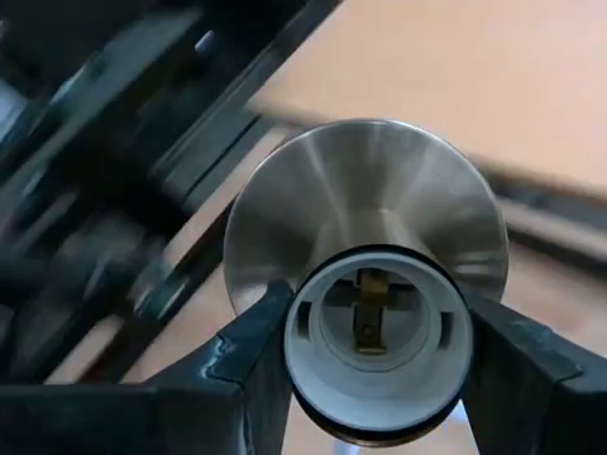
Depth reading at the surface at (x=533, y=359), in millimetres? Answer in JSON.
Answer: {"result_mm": 62}
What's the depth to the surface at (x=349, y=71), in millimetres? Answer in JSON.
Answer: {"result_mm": 835}
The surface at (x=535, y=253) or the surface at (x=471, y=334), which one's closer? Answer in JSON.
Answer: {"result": "surface at (x=471, y=334)"}
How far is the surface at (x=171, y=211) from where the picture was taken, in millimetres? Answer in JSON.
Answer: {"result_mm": 1127}
